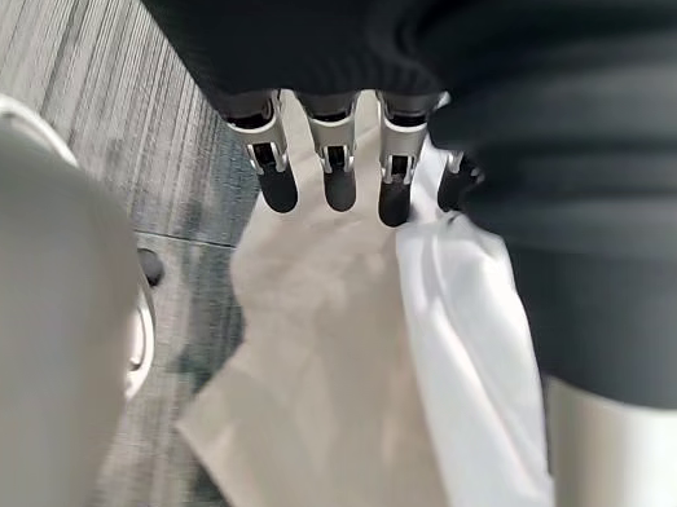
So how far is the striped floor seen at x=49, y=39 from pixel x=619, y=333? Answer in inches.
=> Approx. 36.4 in
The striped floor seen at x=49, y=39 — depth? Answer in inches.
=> Approx. 27.1 in
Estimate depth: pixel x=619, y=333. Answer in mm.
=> Approx. 55 mm
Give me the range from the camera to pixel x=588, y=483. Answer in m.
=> Approx. 0.062 m
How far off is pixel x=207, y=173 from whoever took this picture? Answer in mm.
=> Approx. 676 mm
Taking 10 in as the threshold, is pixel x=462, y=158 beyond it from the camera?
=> No
